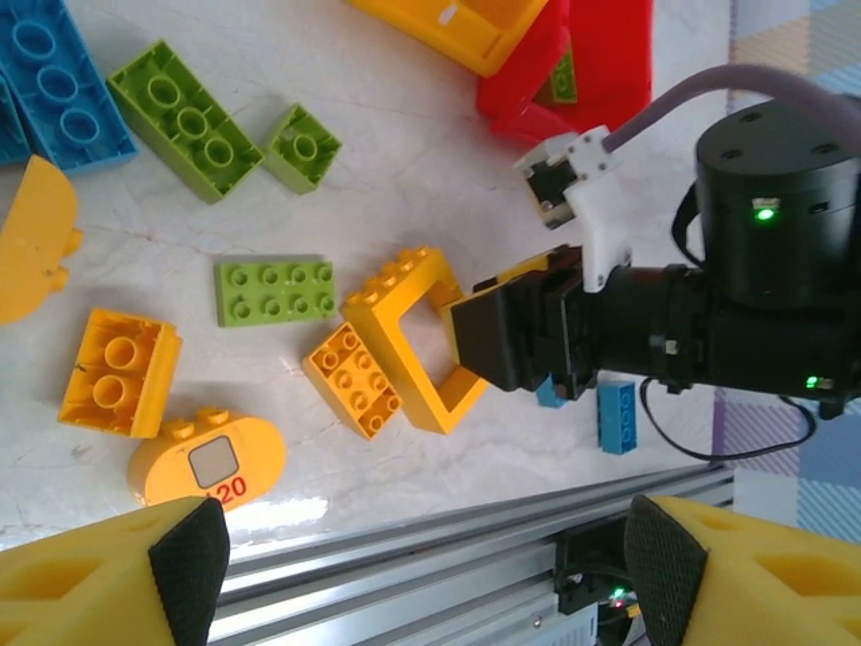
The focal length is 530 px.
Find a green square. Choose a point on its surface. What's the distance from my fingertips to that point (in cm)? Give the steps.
Where the fingertips would meet: at (427, 524), depth ≈ 9.3 cm
Green square: at (256, 292), depth ≈ 26.6 cm
Ahead = object depth - fingertip depth = 26.6 - 9.3 = 17.3 cm
Right of the fingertips ≈ -8.5 cm
Down from the fingertips ≈ -5.1 cm
Total distance = √(ahead² + right² + down²) = √(17.3² + (-8.5)² + (-5.1)²) = 19.9 cm
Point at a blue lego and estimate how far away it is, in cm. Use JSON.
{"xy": [70, 115], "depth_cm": 20.3}
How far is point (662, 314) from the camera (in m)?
0.25
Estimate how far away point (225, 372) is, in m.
0.27
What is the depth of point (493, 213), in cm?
39.7
